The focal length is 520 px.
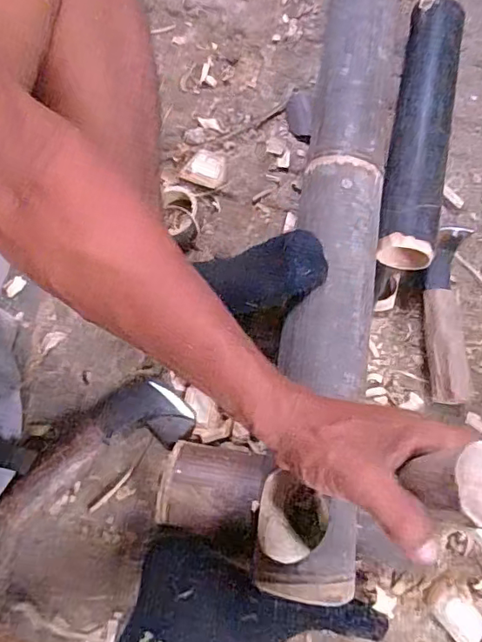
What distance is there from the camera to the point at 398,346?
60.3 cm

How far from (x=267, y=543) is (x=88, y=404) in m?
0.250

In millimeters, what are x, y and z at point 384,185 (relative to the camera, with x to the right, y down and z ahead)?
(161, -153, 568)

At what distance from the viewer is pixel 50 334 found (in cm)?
62.4

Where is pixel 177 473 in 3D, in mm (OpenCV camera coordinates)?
(-62, 149, 532)

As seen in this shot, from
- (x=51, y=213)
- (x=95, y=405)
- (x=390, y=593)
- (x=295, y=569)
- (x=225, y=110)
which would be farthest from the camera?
(x=225, y=110)

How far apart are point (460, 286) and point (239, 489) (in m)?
0.346

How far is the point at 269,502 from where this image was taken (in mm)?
503

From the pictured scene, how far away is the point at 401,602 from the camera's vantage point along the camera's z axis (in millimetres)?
547

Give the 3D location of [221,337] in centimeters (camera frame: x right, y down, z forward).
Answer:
(-1.2, 1.0, 32.8)

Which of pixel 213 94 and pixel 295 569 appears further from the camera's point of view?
pixel 213 94

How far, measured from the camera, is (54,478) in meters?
0.547

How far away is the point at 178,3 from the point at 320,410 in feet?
2.219

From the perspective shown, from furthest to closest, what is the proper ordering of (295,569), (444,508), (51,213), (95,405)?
1. (95,405)
2. (295,569)
3. (51,213)
4. (444,508)

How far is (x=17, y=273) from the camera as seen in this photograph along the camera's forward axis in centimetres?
64.1

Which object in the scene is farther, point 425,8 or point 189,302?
point 425,8

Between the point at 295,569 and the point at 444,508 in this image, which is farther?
the point at 295,569

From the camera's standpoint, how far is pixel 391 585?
546 millimetres

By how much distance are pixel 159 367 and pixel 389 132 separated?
37.5 cm

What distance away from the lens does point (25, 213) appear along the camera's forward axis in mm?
299

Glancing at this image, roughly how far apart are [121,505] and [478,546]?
0.375 meters

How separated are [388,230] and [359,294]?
0.338ft

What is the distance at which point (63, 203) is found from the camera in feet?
0.988
